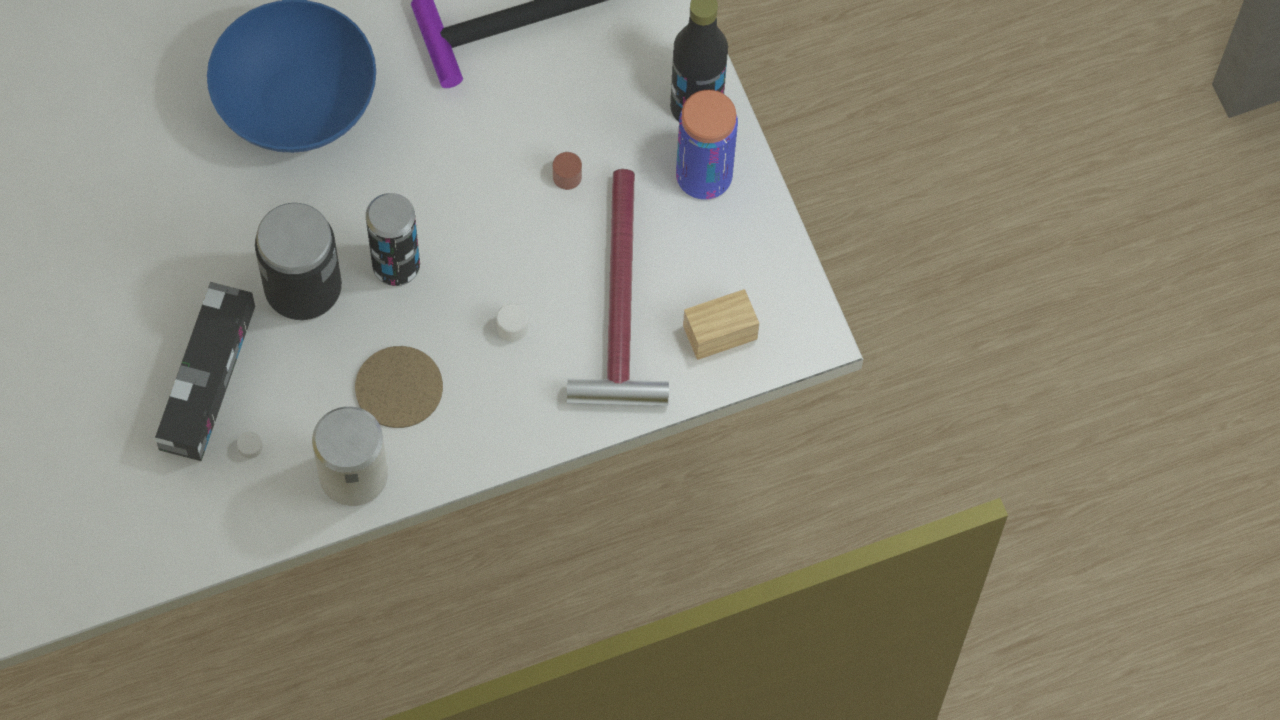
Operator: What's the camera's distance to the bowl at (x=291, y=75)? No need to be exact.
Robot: 3.7 m
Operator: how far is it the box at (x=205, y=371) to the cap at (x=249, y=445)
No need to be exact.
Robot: 0.1 m
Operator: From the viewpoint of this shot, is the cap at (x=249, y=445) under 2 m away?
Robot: no
